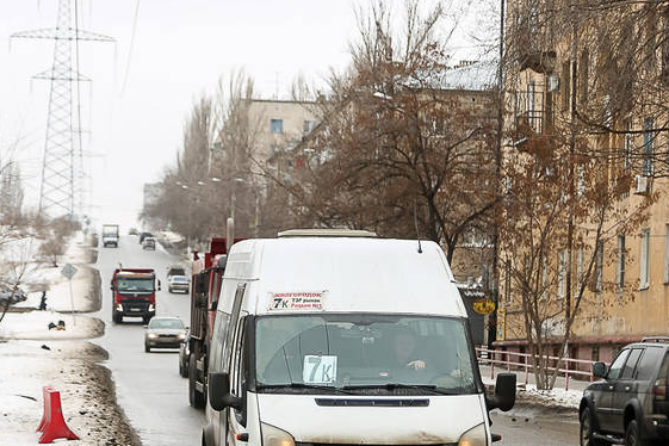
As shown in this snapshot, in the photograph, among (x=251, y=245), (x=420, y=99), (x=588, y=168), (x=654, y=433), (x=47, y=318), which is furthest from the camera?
(x=47, y=318)

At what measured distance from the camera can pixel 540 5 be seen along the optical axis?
58.9 ft

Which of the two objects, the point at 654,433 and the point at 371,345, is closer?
the point at 371,345

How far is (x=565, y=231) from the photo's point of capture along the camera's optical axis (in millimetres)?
35940

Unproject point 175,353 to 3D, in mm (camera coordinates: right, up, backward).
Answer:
(-6158, -5071, -53199)

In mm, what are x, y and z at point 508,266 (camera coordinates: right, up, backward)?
(4670, -1167, -36710)

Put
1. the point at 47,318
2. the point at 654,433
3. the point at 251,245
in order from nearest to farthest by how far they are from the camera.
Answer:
the point at 251,245 → the point at 654,433 → the point at 47,318

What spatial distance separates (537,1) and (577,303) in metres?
18.9

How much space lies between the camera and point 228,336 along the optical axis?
12456 millimetres

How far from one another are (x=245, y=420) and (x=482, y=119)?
33.1m

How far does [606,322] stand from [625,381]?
28.2 meters

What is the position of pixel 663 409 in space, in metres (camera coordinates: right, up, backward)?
(4.17, -2.36, -17.26)

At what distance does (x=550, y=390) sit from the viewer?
117 ft

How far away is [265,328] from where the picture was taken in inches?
435

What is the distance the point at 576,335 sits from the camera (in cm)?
4927

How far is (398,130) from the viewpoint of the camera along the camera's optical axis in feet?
137

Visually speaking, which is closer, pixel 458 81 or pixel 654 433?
pixel 654 433

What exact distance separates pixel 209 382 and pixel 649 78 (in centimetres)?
892

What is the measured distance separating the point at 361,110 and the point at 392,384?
32517 millimetres

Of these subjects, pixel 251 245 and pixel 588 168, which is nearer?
pixel 251 245

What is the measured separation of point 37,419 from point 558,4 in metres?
10.6

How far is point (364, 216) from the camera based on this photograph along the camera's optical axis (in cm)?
4430

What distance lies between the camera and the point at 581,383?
133 feet
